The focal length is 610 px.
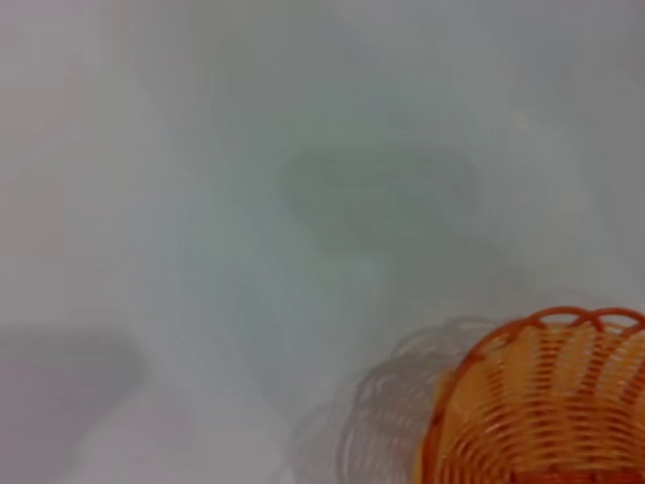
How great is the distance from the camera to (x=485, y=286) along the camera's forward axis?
318 millimetres

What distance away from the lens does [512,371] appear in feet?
0.910

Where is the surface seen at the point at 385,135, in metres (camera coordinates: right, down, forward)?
(0.038, -0.060, 0.336)

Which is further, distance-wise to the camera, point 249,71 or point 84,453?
point 249,71

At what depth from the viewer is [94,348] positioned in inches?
9.31

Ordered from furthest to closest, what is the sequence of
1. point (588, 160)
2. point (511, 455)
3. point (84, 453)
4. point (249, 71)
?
point (588, 160) > point (249, 71) > point (511, 455) > point (84, 453)

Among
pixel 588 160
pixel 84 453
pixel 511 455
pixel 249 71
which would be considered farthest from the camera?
pixel 588 160

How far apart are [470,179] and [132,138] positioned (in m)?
0.182

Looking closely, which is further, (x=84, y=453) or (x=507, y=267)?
(x=507, y=267)

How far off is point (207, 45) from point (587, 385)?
25.0 cm

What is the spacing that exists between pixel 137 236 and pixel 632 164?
0.319 m

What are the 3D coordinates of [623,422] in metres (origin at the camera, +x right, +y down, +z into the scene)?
(0.142, 0.083, 0.287)

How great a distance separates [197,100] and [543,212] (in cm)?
20.3

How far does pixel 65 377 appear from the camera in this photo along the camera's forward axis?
0.750ft

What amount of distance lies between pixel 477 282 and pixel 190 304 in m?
0.148

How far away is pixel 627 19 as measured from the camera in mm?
474

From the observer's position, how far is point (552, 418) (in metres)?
0.277

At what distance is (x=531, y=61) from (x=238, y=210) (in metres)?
0.242

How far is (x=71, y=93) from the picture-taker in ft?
0.911

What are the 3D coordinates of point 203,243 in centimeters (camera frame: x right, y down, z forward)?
(-5.0, -0.1, 27.1)

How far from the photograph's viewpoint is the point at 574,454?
27.4cm

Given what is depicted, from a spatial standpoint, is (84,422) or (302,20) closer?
(84,422)

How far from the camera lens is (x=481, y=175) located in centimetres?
35.0
